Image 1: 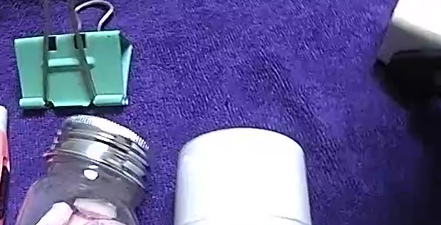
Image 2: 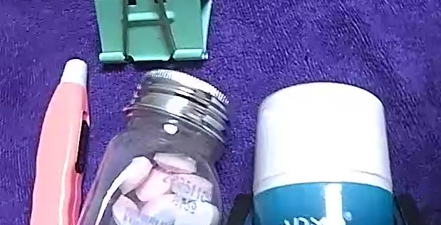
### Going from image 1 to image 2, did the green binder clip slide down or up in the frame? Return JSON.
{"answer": "up"}

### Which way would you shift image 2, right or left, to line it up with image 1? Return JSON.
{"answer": "left"}

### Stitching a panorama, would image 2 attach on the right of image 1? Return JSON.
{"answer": "no"}

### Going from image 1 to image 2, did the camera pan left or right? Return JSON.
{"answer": "left"}

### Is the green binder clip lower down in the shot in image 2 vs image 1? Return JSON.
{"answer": "no"}

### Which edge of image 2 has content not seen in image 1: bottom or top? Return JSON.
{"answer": "bottom"}

